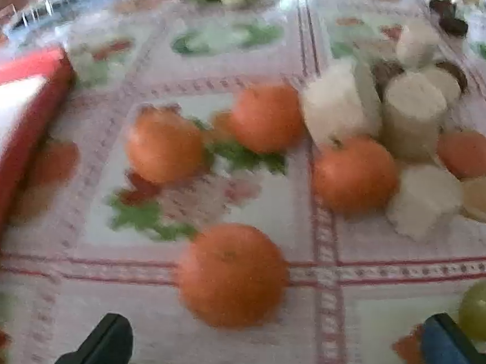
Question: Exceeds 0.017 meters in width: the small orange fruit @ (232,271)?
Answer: Yep

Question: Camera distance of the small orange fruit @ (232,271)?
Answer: Measured from the camera, the small orange fruit @ (232,271) is 10.2 centimeters away.

